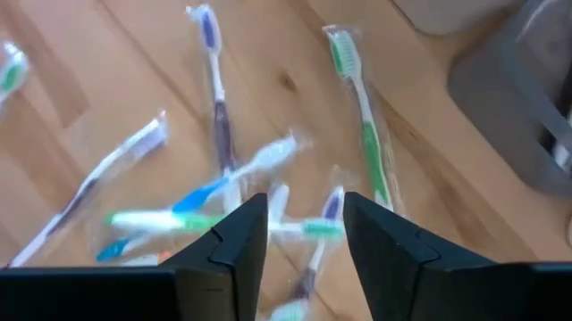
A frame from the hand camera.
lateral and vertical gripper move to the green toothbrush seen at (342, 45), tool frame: Right: 31 mm; up: 58 mm.
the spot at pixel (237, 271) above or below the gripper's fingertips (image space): Below.
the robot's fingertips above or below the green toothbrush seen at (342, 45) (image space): Below.
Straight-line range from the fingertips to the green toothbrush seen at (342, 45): 143 mm.
